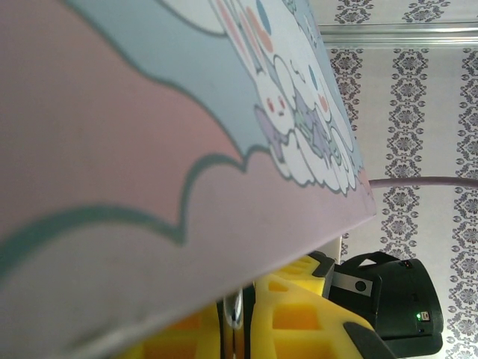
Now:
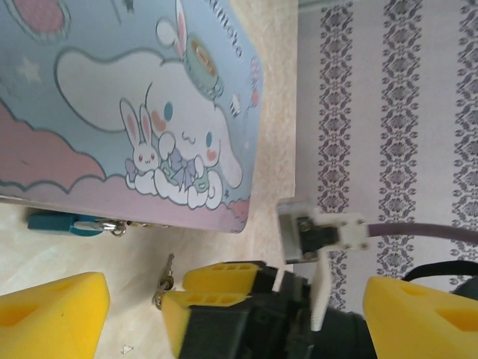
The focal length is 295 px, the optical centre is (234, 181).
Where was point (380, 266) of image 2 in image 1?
hidden
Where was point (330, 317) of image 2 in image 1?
moved
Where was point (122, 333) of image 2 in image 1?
out of view
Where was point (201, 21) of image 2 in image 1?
out of view
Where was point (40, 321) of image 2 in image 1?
on the gripper
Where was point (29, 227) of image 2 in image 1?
out of view
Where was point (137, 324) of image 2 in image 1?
out of view
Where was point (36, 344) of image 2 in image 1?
on the gripper
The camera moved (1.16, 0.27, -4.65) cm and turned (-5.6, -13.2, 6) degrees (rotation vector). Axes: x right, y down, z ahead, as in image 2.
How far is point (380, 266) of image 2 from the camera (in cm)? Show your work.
In image 1: hidden, so can't triangulate
Estimated depth ≈ 64.2 cm
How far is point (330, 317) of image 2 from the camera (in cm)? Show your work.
In image 1: it moved, so can't triangulate
Estimated depth ≈ 19.8 cm
